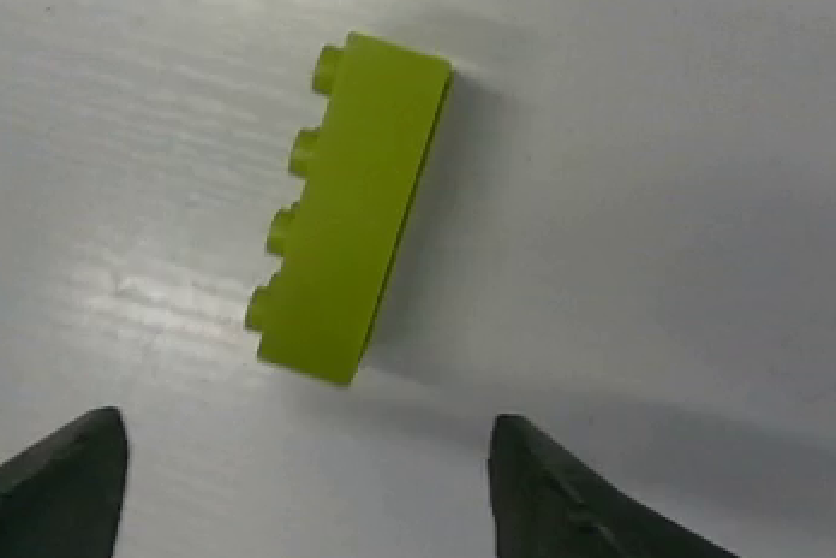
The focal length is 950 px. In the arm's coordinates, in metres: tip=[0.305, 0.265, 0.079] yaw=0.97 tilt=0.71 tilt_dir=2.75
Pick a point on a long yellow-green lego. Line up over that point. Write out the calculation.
Long yellow-green lego: at (354, 210)
Spot straight below the gripper: (340, 388)
Offset right in the image ≈ 0.003 m
Offset up in the image ≈ 0.033 m
Image right, in the arm's axes = (cos(yaw), sin(yaw)) = (cos(0.97), sin(0.97)) = (0.565, 0.825)
Image up, in the arm's axes = (-sin(yaw), cos(yaw)) = (-0.825, 0.565)
Move = offset right × image right + offset up × image up = 0.003 × (0.565, 0.825) + 0.033 × (-0.825, 0.565) = (-0.026, 0.021) m
Target = tip + move = (0.305, 0.265) + (-0.026, 0.021) = (0.279, 0.286) m
Distance to move = √((-0.026)² + 0.021²) = 0.033 m
Lined up before the move (within 0.02 m)? 0.033 ≥ 0.02, so no
